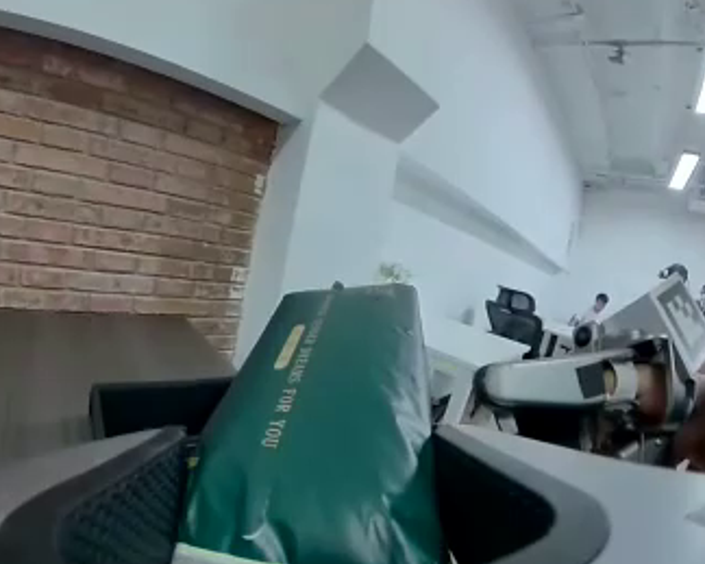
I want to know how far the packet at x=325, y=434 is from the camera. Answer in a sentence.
The depth of the packet at x=325, y=434 is 0.09 metres.
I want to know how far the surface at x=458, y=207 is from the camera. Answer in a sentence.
The depth of the surface at x=458, y=207 is 1.97 metres.
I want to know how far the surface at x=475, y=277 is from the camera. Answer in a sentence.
The depth of the surface at x=475, y=277 is 2.39 metres.
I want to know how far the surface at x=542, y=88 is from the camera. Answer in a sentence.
The depth of the surface at x=542, y=88 is 2.51 metres.
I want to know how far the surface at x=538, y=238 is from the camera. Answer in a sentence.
The depth of the surface at x=538, y=238 is 2.97 metres.
